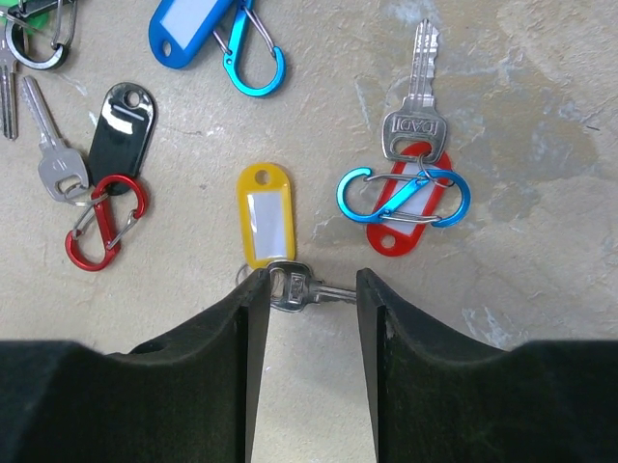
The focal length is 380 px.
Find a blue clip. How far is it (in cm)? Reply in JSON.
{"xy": [387, 212], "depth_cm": 15.2}
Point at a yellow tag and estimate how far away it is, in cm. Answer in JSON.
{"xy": [263, 188], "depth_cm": 15.7}
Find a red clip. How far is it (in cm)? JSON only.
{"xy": [103, 216], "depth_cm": 16.4}
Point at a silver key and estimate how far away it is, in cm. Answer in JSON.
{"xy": [417, 122], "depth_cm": 14.7}
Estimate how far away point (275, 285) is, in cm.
16.9
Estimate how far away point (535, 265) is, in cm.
15.8
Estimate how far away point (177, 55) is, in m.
0.147
